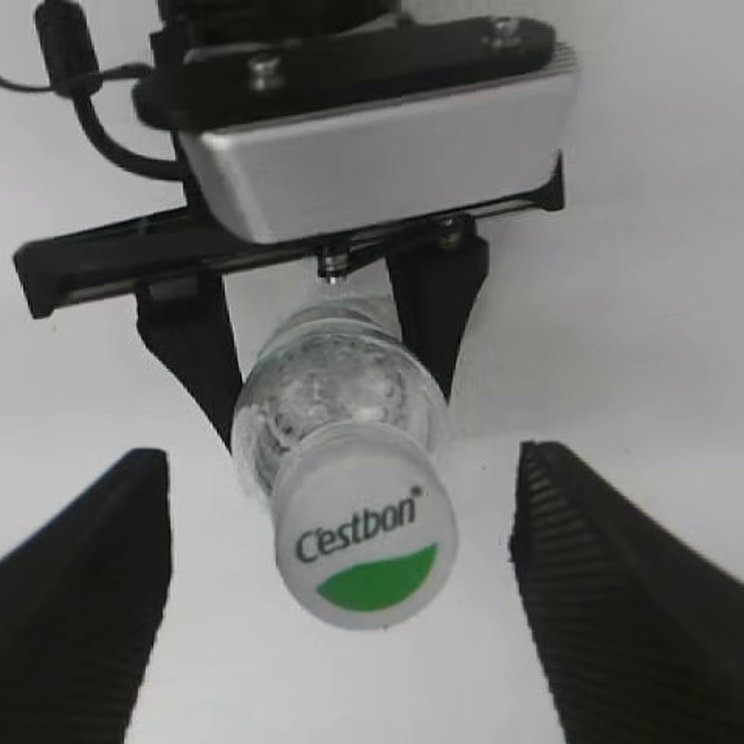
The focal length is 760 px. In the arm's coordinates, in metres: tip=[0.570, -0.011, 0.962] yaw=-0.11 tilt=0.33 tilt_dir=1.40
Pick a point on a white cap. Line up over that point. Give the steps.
White cap: pixel (363, 543)
Where the gripper would land: (348, 502)
Gap right in the image ≈ 0.003 m
Gap up in the image ≈ -0.006 m
Image right, in the arm's axes = (cos(yaw), sin(yaw)) = (cos(-0.11), sin(-0.11)) = (0.994, -0.110)
Image up, in the arm's axes = (-sin(yaw), cos(yaw)) = (0.110, 0.994)
Move = gap right * image right + gap up * image up = 0.003 * (0.994, -0.110) + (-0.006) * (0.110, 0.994) = (0.002, -0.006) m
Goal = tip + move = (0.570, -0.011) + (0.002, -0.006) = (0.572, -0.017) m
Length of the move = sqrt(0.002^2 + (-0.006)^2) = 0.006 m
Lined up before moving (within 0.02 m)? 0.006 < 0.02, so yes
